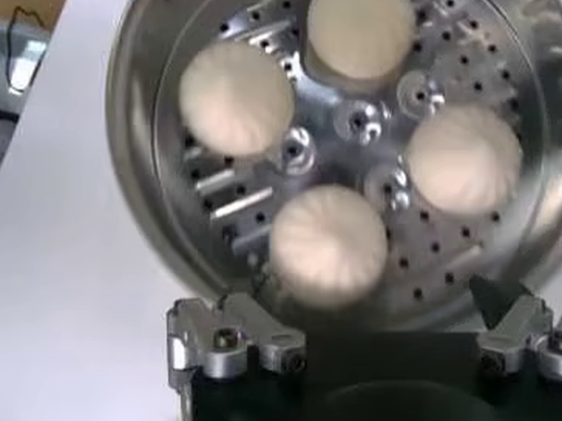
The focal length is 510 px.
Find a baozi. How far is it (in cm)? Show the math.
Location: (360, 20)
Opposite edges: (308, 24), (414, 24)
Size in the image = 414 − 308 = 106 px
Real size ≈ 7.3 cm
Distance = focal length × real size / size in the image = 510 × 7.3 / 106 = 35.1 cm
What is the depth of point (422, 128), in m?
0.345
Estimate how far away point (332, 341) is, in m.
0.164
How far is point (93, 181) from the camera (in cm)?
48.2
